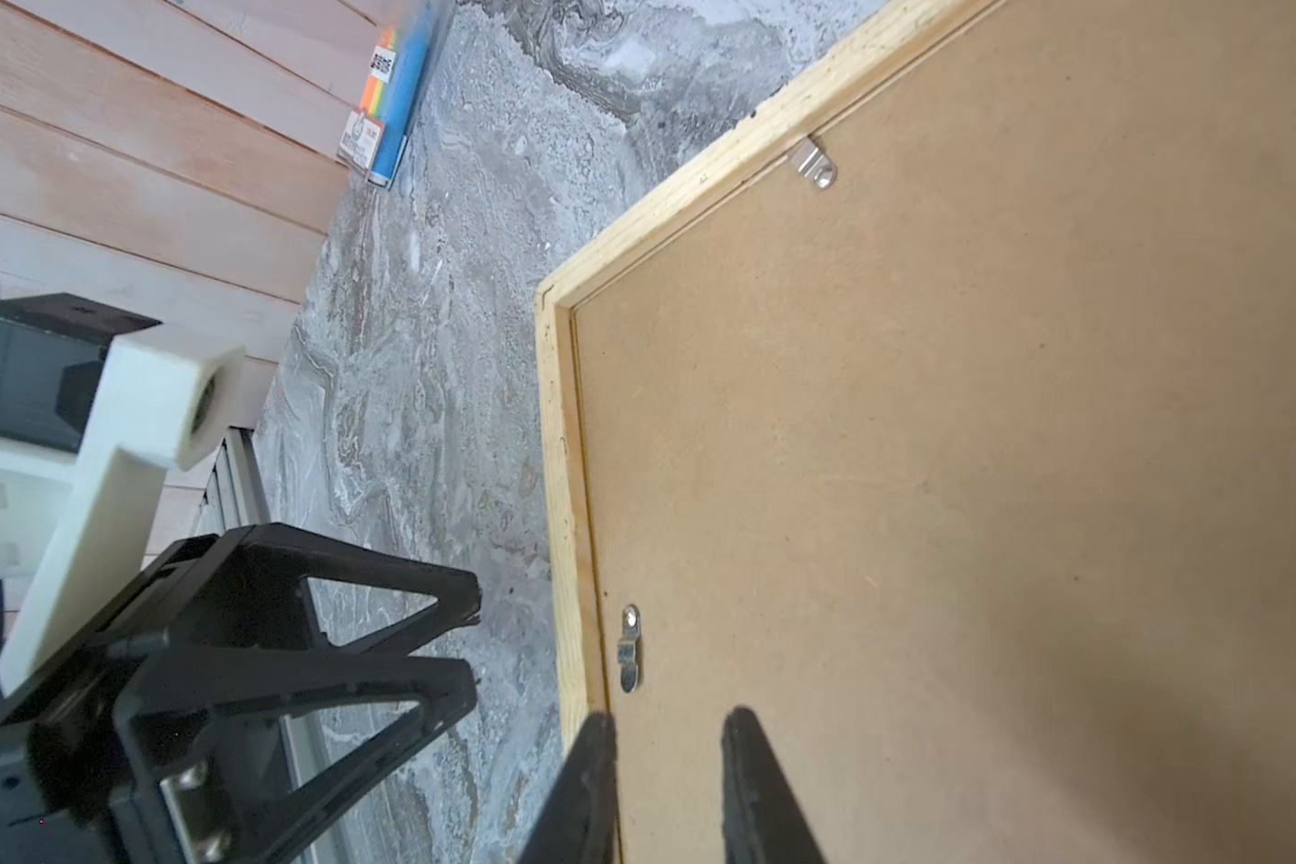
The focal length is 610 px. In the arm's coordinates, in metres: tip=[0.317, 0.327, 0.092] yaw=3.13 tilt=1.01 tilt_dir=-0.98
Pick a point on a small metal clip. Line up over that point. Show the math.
Small metal clip: pixel (632, 617)
Going straight down, the gripper lands at: (847, 697)
Offset right in the picture ≈ -0.071 m
Offset up in the picture ≈ 0.016 m
Picture right, in the arm's axes = (cos(yaw), sin(yaw)) = (cos(3.13), sin(3.13)) = (-1.000, 0.012)
Picture up, in the arm's axes = (-sin(yaw), cos(yaw)) = (-0.012, -1.000)
Move = offset right · picture right + offset up · picture up = -0.071 · (-1.000, 0.012) + 0.016 · (-0.012, -1.000) = (0.071, -0.017) m
Goal = tip + move = (0.317, 0.327) + (0.071, -0.017) = (0.388, 0.310) m
Distance to move = √(0.071² + (-0.017)²) = 0.073 m
Lined up to begin with (within 0.02 m)? 0.073 ≥ 0.02, so no
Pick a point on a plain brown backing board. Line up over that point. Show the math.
Plain brown backing board: pixel (1081, 450)
Going straight down, the gripper lands at: (847, 697)
Offset right in the picture ≈ 0.053 m
Offset up in the picture ≈ 0.046 m
Picture right, in the arm's axes = (cos(yaw), sin(yaw)) = (cos(3.13), sin(3.13)) = (-1.000, 0.012)
Picture up, in the arm's axes = (-sin(yaw), cos(yaw)) = (-0.012, -1.000)
Move = offset right · picture right + offset up · picture up = 0.053 · (-1.000, 0.012) + 0.046 · (-0.012, -1.000) = (-0.054, -0.045) m
Goal = tip + move = (0.317, 0.327) + (-0.054, -0.045) = (0.263, 0.282) m
Distance to move = √((-0.054)² + (-0.045)²) = 0.070 m
Lined up to begin with (within 0.02 m)? 0.070 ≥ 0.02, so no
